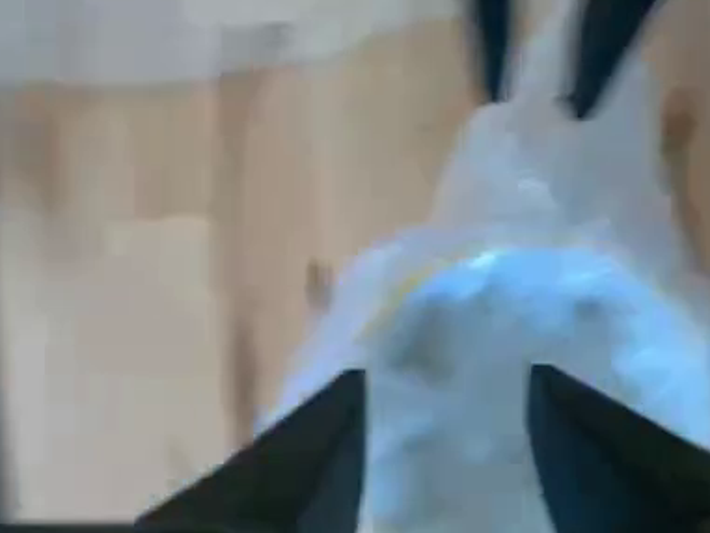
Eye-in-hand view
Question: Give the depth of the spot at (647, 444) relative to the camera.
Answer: 7.1 cm

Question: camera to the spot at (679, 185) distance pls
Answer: 22.8 cm

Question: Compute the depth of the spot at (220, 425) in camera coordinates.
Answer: 25.4 cm

